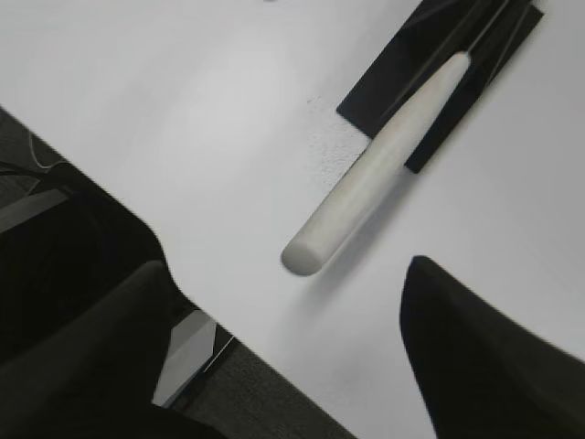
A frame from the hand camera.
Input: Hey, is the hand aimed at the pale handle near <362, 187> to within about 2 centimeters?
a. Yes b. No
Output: b. No
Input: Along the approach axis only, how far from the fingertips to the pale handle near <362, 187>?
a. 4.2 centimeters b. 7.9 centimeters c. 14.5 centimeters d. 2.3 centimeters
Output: b. 7.9 centimeters
